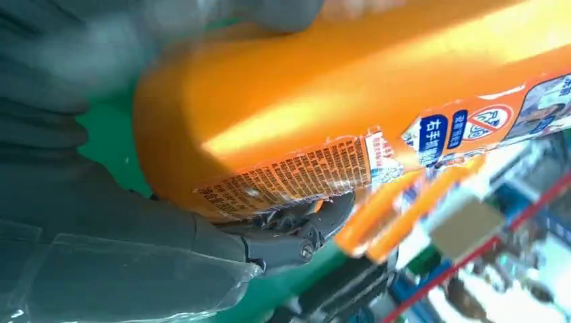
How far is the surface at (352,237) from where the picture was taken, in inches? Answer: Approx. 14.2 in
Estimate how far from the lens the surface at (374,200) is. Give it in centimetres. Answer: Approx. 34.1 cm
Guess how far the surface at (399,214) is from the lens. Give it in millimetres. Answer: Approx. 366 mm
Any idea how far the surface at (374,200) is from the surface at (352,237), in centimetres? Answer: Approx. 5.6 cm
